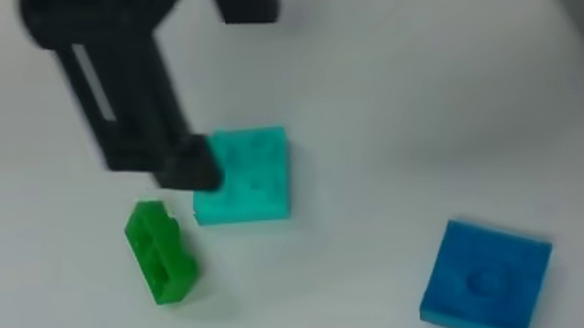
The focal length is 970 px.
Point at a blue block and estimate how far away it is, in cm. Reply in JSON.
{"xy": [488, 274], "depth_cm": 29.7}
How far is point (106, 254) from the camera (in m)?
0.339
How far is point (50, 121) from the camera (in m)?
0.366
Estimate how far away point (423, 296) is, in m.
0.297
